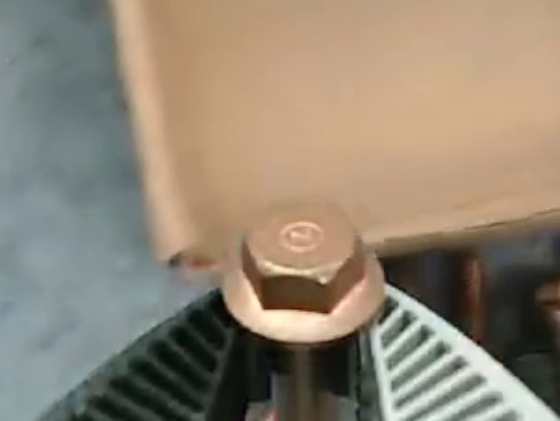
What is the depth value of the copper bolt seen at (305, 264)?
Answer: 10.9 cm.
How far would I have to move to get from pixel (38, 353) to the copper bolt seen at (305, 264) in a straight line?
Answer: 16.5 cm.
quick check: pixel (275, 284) or pixel (343, 182) closer to cam?
Answer: Pixel (275, 284).
Ranking pixel (65, 371) and pixel (421, 338) by distance from the camera, which comes out farther?
Answer: Pixel (65, 371).
Now find how far pixel (421, 338) is from pixel (275, 284).
Answer: 2.0 cm.
From where this photo was taken, how far away is pixel (388, 216)?
Answer: 25.3 cm.
Please report the distance between the lens and pixel (38, 353).
Answer: 25.3 cm.
